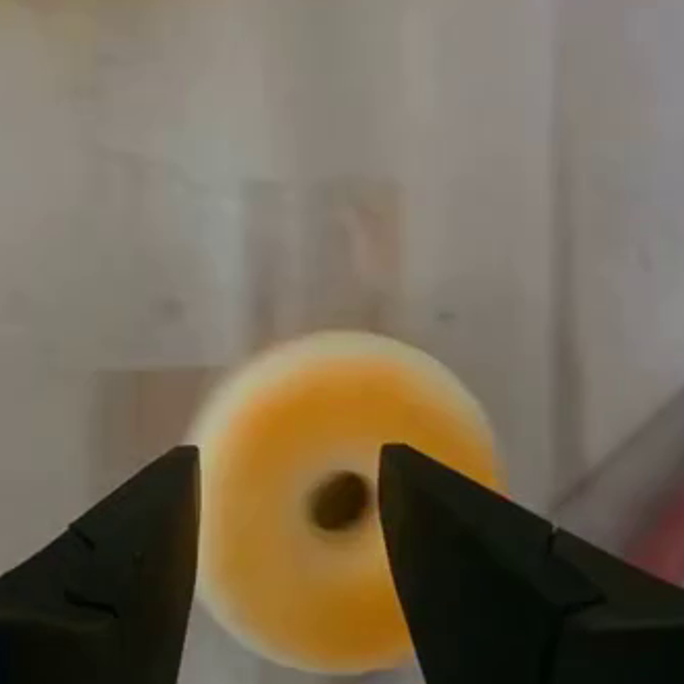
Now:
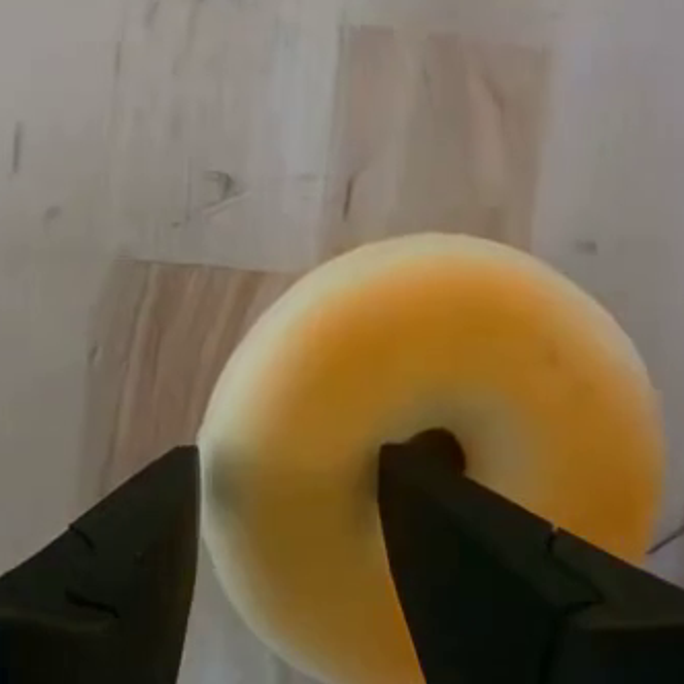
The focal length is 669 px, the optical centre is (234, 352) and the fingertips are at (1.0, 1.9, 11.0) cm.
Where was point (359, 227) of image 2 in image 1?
[274, 326]
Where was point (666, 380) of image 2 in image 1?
[513, 415]
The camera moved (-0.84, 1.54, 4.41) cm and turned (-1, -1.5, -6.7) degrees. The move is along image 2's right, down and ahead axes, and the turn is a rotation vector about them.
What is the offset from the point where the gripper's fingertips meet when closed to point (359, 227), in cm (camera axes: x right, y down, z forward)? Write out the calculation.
In image 1: (274, 326)
Lens distortion: small
With the camera's turn undone = (274, 326) rotated by (1, 1.5, 6.7) degrees = (295, 320)
Shift in y = 320 − 227 = 93 px
Pixels from centre = 320 − 352 = -32 px
Depth = (focal length × move down − pixels from centre × move ahead) / shift = (669 × 1.54 − (-32) × 4.41) / 93 = (1030.26 − (-141.12)) / 93 = 1171.38 / 93 = 12.6 cm
Right of the camera = (x − centre x) × depth / focal length = (359 − 234) × 12.6 / 669 = 2.4 cm
Down from the camera = (y − centre y) × depth / focal length = (227 − 352) × 12.6 / 669 = -2.4 cm
From the fingertips = (right, down, depth) − fingertips = (2.4, -2.4, 12.6) − (1.0, 1.9, 11.0) = (1.4, -4.3, 1.6) cm
If I closed now, would that point be between the fingertips? no
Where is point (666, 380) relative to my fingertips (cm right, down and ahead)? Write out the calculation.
In image 1: (513, 415)
Lens distortion: small
With the camera's turn undone = (513, 415) rotated by (1, 1.5, 6.7) degrees = (524, 437)
Shift in x = 524 − 666 = -142 px
Pixels from centre = 524 − 234 = 290 px
Depth = (focal length × move right − pixels from centre × move ahead) / shift = (669 × (-0.84) − 290 × 4.41) / (-142) = (-561.96 − 1278.9) / (-142) = -1840.86 / (-142) = 13.0 cm
Right of the camera = (x − centre x) × depth / focal length = (666 − 234) × 13.0 / 669 = 8.4 cm
Down from the camera = (y − centre y) × depth / focal length = (380 − 352) × 13.0 / 669 = 0.5 cm
From the fingertips = (right, down, depth) − fingertips = (8.4, 0.5, 13.0) − (1.0, 1.9, 11.0) = (7.4, -1.4, 2.0) cm
If I closed now, would that point be between the fingertips? no
